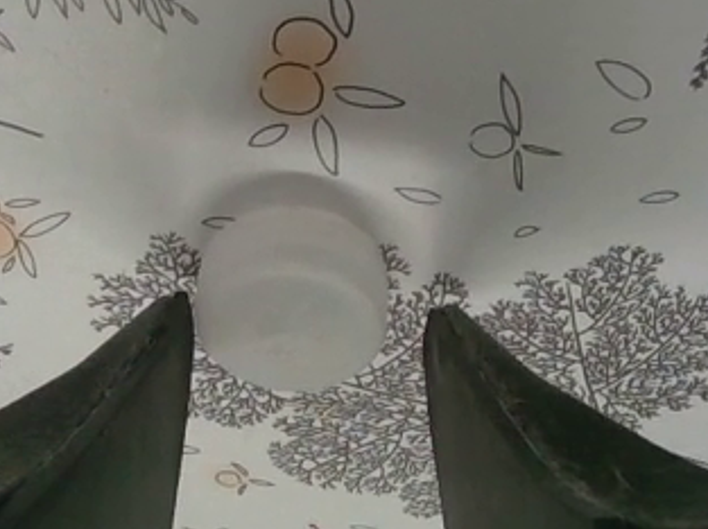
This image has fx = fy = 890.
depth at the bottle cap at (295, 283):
14.8 cm.
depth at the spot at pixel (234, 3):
12.1 cm.
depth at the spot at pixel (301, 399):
17.8 cm.
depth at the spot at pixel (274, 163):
14.0 cm.
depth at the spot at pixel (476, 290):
15.7 cm.
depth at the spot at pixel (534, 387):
10.6 cm.
